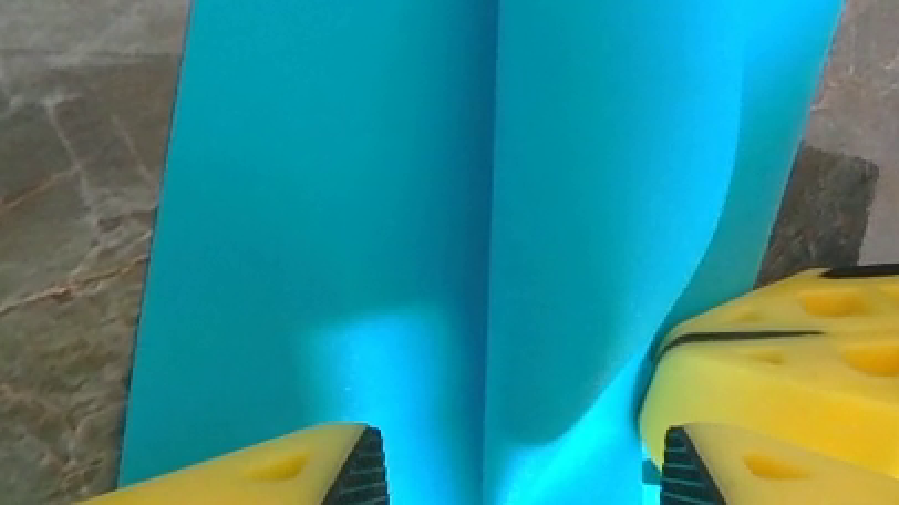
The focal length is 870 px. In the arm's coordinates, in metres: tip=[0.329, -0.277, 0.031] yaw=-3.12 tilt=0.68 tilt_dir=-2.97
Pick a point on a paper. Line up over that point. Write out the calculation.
Paper: at (510, 36)
Where the gripper would land: (461, 409)
Gap right in the picture ≈ 0.008 m
Gap up in the picture ≈ 0.043 m
Picture right, in the arm's axes = (cos(yaw), sin(yaw)) = (cos(-3.12), sin(-3.12)) = (-1.000, -0.022)
Picture up, in the arm's axes = (-sin(yaw), cos(yaw)) = (0.022, -1.000)
Move = gap right × picture right + gap up × picture up = 0.008 × (-1.000, -0.022) + 0.043 × (0.022, -1.000) = (-0.007, -0.043) m
Goal = tip + move = (0.329, -0.277) + (-0.007, -0.043) = (0.322, -0.320) m
Distance to move = √((-0.007)² + (-0.043)²) = 0.044 m
Lined up before moving (within 0.02 m)? 0.044 ≥ 0.02, so no
